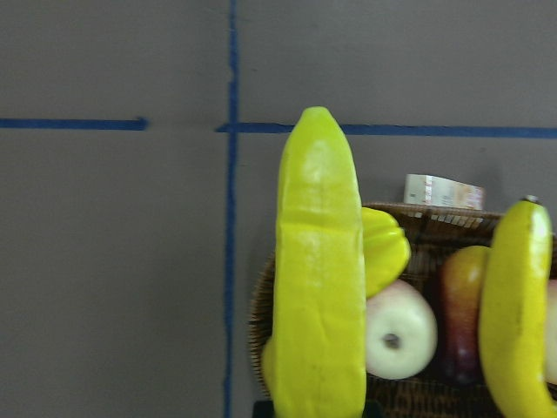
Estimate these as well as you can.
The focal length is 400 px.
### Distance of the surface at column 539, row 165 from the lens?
38 cm

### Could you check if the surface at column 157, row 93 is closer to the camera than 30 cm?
no

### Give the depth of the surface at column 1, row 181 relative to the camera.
42 cm

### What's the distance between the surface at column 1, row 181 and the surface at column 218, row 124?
24 cm

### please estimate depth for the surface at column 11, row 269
42 cm

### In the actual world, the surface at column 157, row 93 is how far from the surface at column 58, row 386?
32 cm

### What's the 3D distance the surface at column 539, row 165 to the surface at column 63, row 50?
49 cm

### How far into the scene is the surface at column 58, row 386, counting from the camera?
42 cm

